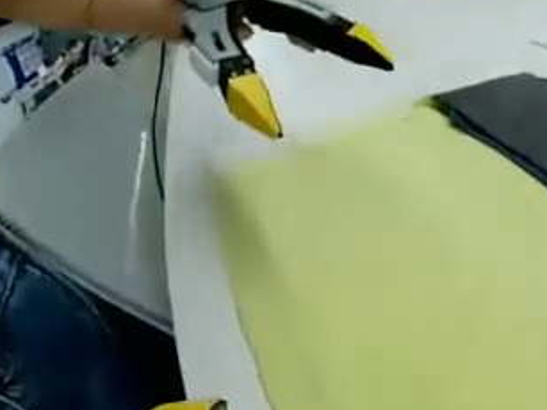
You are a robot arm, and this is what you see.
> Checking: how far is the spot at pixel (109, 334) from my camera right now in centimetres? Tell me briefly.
Roughly 23.6 cm.
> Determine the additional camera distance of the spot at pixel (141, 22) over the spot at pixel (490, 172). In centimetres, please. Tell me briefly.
4.3 cm behind.
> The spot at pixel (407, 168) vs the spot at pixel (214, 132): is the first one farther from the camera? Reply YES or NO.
NO.
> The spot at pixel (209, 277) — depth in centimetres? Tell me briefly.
About 28.0 cm from the camera.
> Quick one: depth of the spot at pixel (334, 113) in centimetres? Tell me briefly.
41.5 cm or so.
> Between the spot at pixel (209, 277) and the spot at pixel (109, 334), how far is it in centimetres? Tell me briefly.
Looks like 8.8 cm.
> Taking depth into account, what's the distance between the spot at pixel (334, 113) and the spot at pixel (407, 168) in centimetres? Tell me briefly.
Roughly 14.6 cm.
